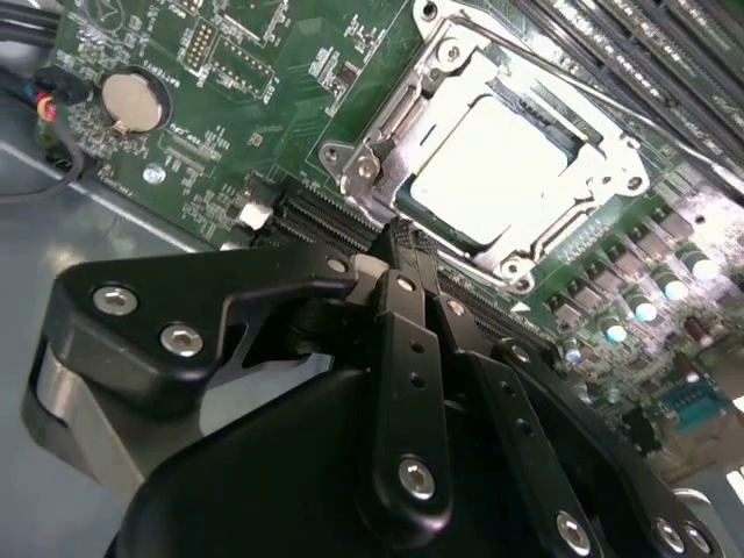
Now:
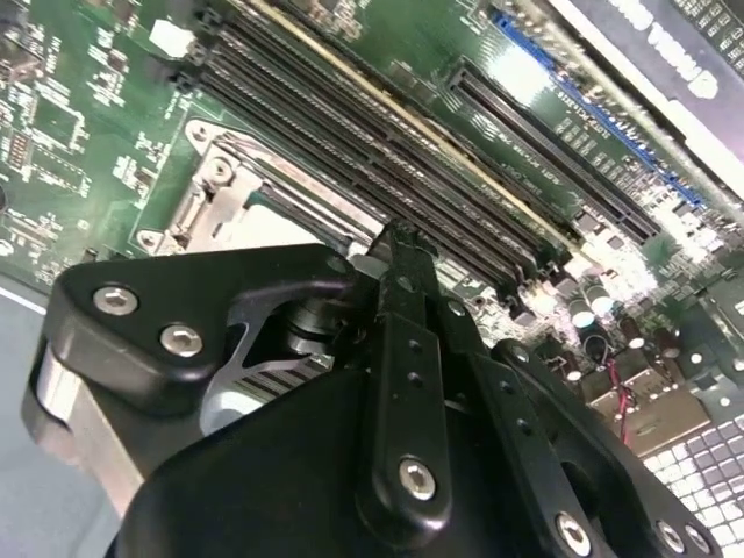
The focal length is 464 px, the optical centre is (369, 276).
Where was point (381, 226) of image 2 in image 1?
[617, 126]
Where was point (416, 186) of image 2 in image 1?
[674, 71]
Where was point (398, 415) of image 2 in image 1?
on the gripper
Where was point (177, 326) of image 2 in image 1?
on the gripper
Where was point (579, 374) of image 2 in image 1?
out of view
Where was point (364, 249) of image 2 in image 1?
[595, 154]
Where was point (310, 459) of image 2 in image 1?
on the gripper
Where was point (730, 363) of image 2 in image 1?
out of view
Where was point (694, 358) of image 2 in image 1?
out of view
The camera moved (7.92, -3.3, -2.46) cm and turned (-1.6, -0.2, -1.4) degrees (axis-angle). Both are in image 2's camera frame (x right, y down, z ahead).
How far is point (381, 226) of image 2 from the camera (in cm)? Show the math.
Same point in image 1: (617, 126)
Lens distortion: small
Without the rotation = (617, 126) rotated by (1.6, 0.2, 1.4) degrees = (625, 117)
Disparity in x = 625 - 381 = 244 px
Pixels from centre = 625 - 369 = 256 px
Depth = (focal length · move right - pixels from centre · move ahead) / disparity = (464 · 7.92 - 256 · (-2.46)) / 244 = (3674.88 - (-629.76)) / 244 = 4304.64 / 244 = 17.6 cm
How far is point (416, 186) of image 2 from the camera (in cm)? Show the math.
Same point in image 1: (674, 71)
Lens distortion: small
Without the rotation = (674, 71) rotated by (1.6, 0.2, 1.4) degrees = (685, 63)
Disparity in x = 685 - 416 = 269 px
Pixels from centre = 685 - 369 = 316 px
Depth = (focal length · move right - pixels from centre · move ahead) / disparity = (464 · 7.92 - 316 · (-2.46)) / 269 = (3674.88 - (-777.36)) / 269 = 4452.24 / 269 = 16.6 cm
